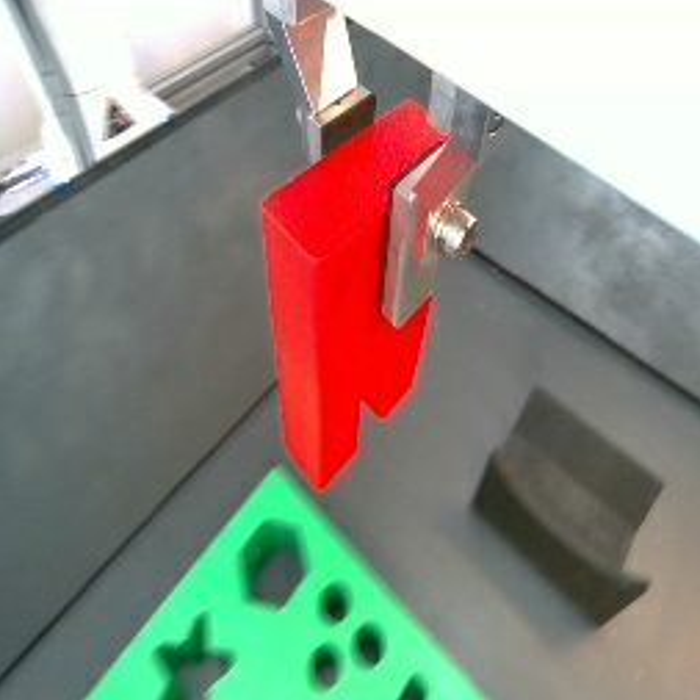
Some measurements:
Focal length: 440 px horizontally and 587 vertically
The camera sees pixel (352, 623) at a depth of 30.4 cm.
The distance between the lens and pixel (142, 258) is 38.7 cm.
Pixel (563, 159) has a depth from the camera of 50.9 cm.
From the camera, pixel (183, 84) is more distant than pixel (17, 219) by 48.5 cm.
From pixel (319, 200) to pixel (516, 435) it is 35.8 cm.
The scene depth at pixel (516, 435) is 42.6 cm.
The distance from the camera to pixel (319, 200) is 12.7 cm.
